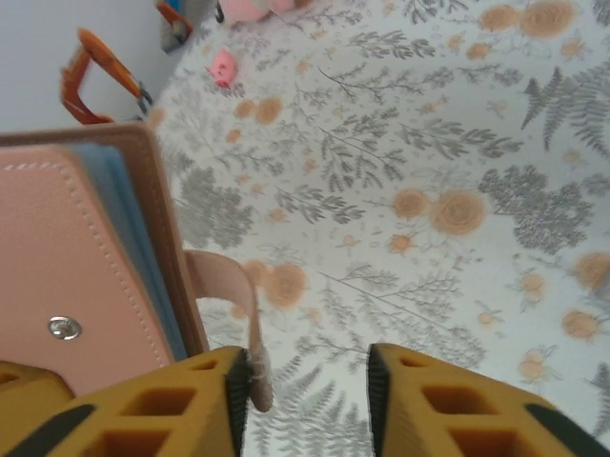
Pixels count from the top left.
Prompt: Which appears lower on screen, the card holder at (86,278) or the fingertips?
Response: the fingertips

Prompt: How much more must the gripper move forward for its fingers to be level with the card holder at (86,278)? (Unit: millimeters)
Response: 14

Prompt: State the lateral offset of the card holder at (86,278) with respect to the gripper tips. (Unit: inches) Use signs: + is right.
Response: -2.3

